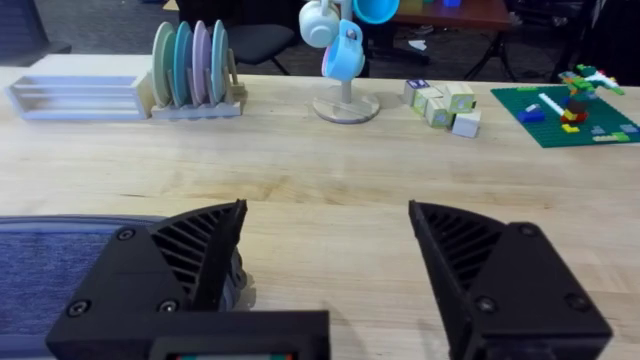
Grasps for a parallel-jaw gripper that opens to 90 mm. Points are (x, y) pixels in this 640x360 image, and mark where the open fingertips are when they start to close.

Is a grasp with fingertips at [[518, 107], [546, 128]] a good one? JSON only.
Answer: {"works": true}

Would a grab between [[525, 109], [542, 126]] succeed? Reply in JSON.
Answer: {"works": true}

